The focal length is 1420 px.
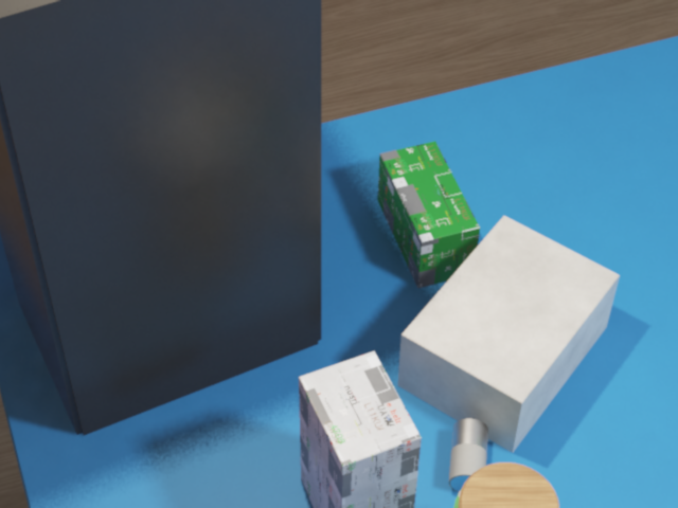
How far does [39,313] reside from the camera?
1.264 meters

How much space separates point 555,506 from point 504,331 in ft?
0.680

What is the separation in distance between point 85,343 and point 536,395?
16.16 inches

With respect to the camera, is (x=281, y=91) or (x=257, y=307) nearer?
(x=281, y=91)

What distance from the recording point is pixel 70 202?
111.0 centimetres

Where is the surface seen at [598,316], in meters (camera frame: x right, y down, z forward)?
(0.250, 0.061, 1.370)

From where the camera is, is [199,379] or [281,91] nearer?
[281,91]

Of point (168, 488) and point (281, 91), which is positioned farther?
point (168, 488)

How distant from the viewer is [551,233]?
1.509 m

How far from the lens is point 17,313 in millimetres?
1434

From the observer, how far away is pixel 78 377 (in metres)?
1.274

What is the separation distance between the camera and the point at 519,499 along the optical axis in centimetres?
116.7

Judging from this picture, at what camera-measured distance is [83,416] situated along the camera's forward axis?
1.319 m

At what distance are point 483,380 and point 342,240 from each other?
0.921 ft

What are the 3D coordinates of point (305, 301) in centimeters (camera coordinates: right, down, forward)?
(-3.2, 4.5, 135.0)

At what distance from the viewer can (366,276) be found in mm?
1468

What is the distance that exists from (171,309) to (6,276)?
27.8 cm

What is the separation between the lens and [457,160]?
1.576m

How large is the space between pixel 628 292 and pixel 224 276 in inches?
17.48

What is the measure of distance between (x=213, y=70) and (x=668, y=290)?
605mm

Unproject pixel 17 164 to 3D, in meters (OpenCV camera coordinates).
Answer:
(-0.239, -0.067, 1.060)
